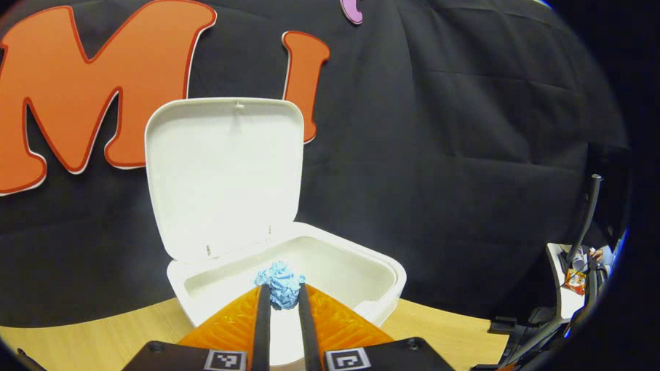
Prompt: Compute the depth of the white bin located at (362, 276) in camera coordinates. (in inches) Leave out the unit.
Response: 10.1

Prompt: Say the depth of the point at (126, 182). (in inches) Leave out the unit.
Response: 9.3

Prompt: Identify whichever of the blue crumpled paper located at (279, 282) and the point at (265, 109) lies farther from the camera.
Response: point at (265, 109)

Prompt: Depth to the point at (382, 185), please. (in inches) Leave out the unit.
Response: 32.2

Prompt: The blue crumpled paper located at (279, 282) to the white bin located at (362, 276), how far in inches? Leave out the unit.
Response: 6.0

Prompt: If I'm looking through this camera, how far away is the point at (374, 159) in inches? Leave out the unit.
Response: 30.5

